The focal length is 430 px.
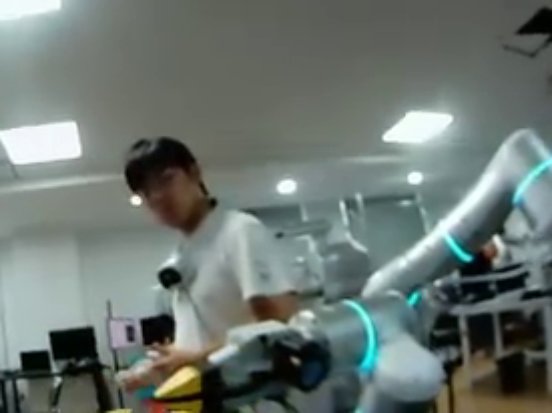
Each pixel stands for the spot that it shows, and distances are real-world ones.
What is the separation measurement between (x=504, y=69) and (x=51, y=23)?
378.6cm

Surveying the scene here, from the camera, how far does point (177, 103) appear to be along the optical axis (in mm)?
2971

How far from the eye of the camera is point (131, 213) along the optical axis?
4.656 meters

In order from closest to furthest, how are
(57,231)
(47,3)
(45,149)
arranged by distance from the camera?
(47,3) → (45,149) → (57,231)

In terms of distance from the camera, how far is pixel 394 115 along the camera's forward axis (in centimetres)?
414.4

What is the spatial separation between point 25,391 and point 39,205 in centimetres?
228.9

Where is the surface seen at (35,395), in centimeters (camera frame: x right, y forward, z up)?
(-268.2, 399.0, -223.5)

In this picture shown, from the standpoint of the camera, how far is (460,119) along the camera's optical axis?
465.2cm

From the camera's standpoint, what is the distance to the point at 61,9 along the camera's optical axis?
1716mm

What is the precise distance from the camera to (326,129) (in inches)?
163.06

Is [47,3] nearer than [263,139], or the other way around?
[47,3]

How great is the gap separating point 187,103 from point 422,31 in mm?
1802

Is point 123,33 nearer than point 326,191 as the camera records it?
Yes

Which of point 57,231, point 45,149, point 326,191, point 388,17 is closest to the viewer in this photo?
point 388,17

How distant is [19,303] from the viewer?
3927mm

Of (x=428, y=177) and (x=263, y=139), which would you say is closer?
(x=263, y=139)

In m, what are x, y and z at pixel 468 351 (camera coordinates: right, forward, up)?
(2.140, 4.030, -1.451)

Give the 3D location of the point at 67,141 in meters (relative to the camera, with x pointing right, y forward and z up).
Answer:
(-1.564, 2.938, 0.522)

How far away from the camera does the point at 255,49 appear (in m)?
2.566

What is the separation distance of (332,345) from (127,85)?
2457 mm

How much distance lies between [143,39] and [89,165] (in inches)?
69.44

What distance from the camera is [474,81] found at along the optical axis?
3.691 metres

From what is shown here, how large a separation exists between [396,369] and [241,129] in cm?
331.3
